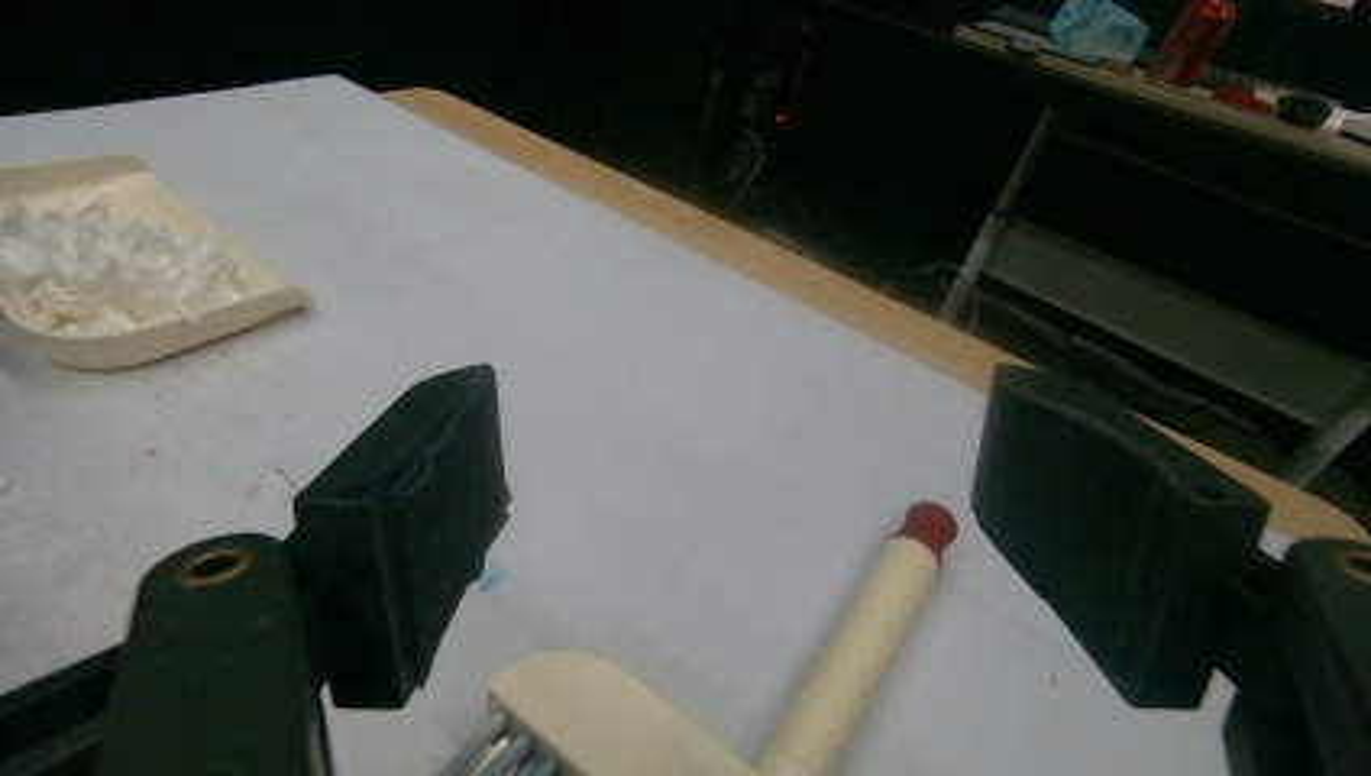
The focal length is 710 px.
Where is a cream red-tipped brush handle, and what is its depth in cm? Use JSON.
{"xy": [813, 735], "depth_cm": 20.6}
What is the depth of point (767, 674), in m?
0.239
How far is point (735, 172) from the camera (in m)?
1.990
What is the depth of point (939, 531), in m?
0.275
